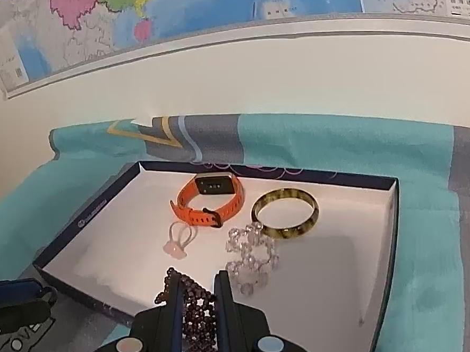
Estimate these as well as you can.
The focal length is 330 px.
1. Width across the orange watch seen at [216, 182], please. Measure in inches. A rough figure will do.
3
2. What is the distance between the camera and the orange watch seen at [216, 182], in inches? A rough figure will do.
13
